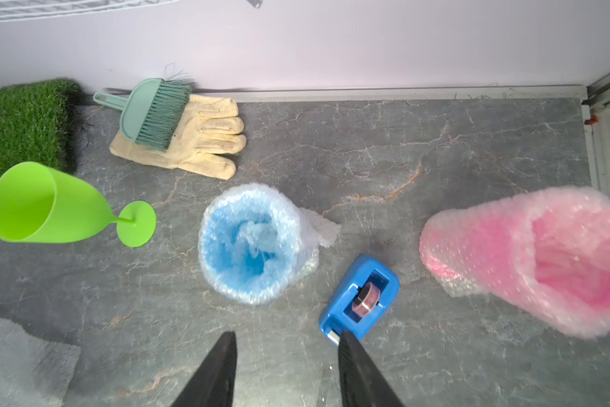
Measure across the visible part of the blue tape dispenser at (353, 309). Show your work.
Actual size ≈ 11.0 cm
Edges: (331, 340), (385, 265)
Size in pixels = √((385 − 331)² + (340 − 265)²) = 92 px
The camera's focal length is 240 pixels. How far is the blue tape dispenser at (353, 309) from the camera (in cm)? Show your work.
Distance from the camera = focal length × actual size / size in pixels = 240 × 11.0 / 92 = 28.7 cm
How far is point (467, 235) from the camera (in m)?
0.23
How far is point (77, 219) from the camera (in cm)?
28.0
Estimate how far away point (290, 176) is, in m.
0.40
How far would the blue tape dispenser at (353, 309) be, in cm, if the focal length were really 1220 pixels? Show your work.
Distance from the camera = focal length × actual size / size in pixels = 1220 × 11.0 / 92 = 145.9 cm
